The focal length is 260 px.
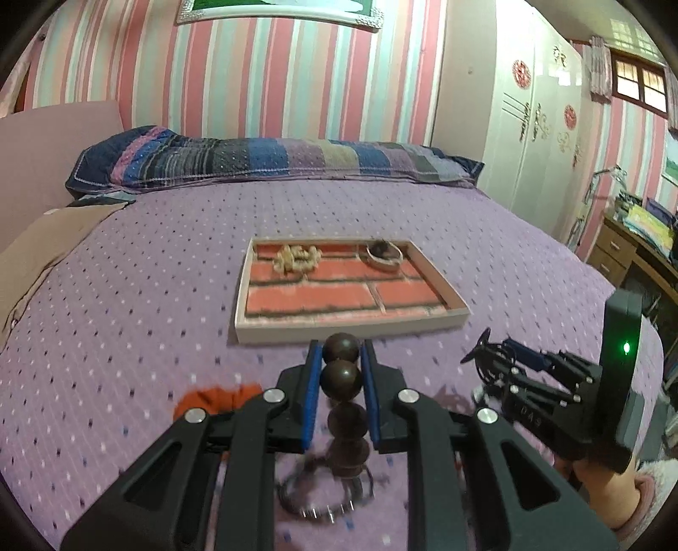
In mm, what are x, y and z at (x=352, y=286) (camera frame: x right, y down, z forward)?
(22, 14, 443)

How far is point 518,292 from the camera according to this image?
0.488 meters

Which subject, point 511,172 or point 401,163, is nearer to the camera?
point 401,163

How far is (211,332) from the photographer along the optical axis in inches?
12.50

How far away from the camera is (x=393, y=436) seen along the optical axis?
60mm

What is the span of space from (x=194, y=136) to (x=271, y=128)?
523 millimetres

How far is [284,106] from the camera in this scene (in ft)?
4.593

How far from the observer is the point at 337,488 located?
17.4 cm

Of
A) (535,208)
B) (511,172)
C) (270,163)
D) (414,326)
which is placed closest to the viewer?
(414,326)

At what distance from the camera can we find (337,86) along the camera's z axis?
1405 millimetres

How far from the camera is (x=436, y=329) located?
0.365 metres

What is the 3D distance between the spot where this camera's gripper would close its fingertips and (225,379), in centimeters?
19.8

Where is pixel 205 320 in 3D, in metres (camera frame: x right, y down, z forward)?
(-0.191, 0.060, 0.333)

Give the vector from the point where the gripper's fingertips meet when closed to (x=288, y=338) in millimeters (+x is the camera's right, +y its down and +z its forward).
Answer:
(-63, 40, 183)

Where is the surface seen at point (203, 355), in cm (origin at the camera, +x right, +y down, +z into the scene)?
(-16.8, 9.6, 28.0)

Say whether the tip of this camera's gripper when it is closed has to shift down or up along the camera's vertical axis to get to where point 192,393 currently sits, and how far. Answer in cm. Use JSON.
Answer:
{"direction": "down", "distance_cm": 7.1}

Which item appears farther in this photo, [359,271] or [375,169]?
[375,169]

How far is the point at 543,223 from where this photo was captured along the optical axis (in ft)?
5.794

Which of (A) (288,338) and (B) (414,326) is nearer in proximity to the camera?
(A) (288,338)

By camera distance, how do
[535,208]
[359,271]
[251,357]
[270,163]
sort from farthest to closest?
[535,208] > [270,163] > [359,271] > [251,357]

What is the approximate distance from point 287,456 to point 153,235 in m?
0.600

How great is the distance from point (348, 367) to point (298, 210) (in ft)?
2.205

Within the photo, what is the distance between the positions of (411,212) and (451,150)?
1.168 m

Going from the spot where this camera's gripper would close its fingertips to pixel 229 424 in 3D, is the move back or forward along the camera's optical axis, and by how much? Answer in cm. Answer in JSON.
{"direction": "back", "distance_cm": 6.7}

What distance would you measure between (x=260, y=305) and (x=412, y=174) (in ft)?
3.772

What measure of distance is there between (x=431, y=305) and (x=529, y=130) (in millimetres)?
1790

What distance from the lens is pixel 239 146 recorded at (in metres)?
1.058
